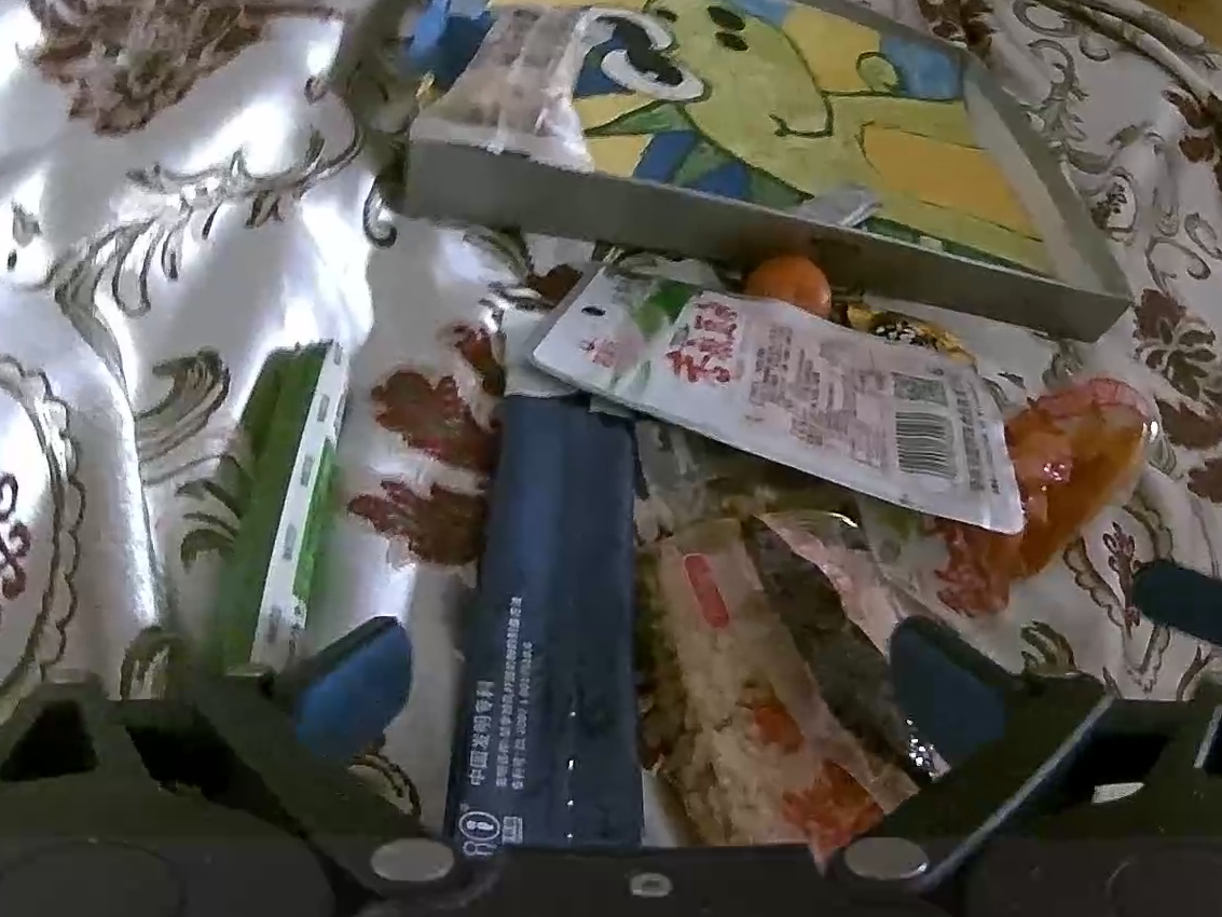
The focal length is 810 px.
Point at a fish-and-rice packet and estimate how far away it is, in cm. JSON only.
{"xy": [750, 693], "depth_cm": 18.7}
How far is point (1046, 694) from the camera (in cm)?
8.9
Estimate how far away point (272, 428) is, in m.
0.183
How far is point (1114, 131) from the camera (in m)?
0.490
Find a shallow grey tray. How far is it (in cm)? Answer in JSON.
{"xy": [750, 218], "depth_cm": 29.4}
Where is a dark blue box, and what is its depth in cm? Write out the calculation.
Position in the image: (550, 617)
Edges: (464, 625), (634, 622)
Size in the image = √((634 − 464)² + (625 − 622)²) = 170 px
Physical size ≈ 4.1 cm
Depth = focal length × physical size / size in the image = 810 × 4.1 / 170 = 19.5 cm
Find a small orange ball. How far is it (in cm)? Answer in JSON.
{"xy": [787, 283], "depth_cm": 30.2}
